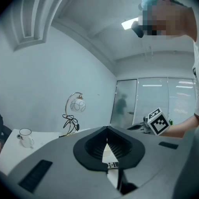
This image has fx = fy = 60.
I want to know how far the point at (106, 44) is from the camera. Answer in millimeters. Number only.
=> 1843
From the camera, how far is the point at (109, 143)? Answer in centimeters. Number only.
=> 9.6
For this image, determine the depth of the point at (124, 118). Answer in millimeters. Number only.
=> 2027
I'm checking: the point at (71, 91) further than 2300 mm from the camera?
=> no
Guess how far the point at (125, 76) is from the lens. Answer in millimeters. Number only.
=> 2276
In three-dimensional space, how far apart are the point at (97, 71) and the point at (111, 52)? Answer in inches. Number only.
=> 59.0
